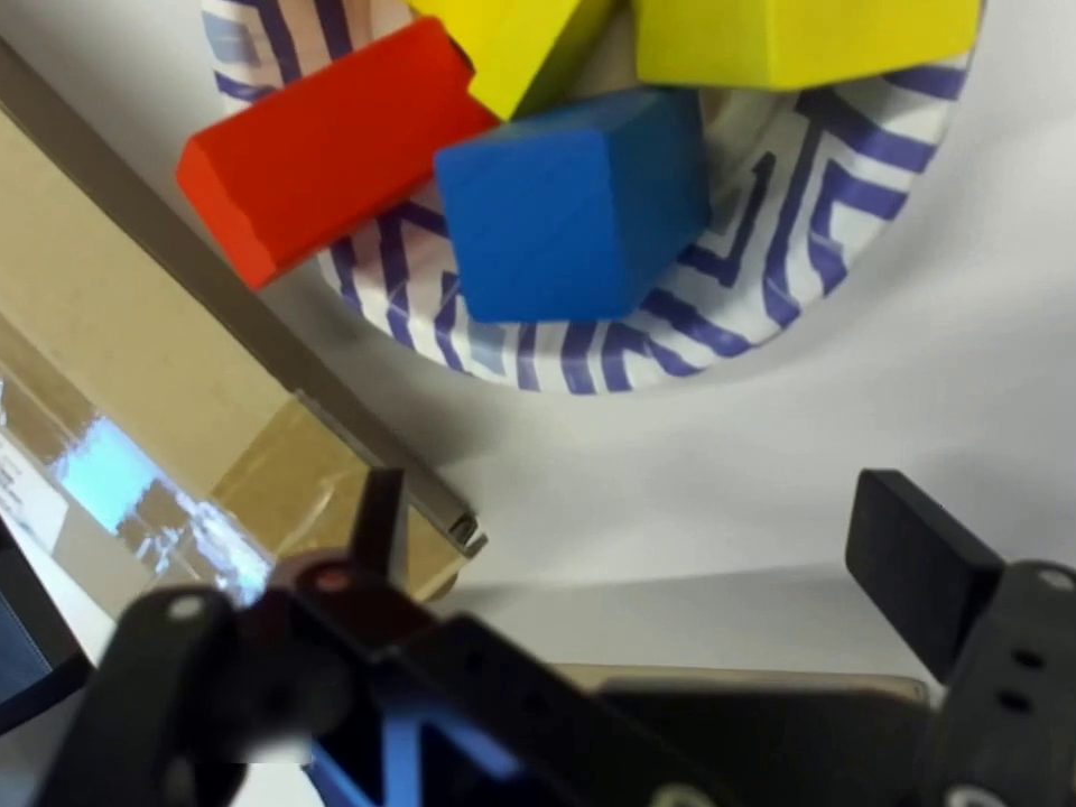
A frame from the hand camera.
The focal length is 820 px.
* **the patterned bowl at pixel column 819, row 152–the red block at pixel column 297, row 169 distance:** 9.4 cm
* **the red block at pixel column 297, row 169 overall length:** 6.1 cm
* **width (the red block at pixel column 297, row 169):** 2.8 cm
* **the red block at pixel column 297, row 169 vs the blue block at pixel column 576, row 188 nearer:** the blue block
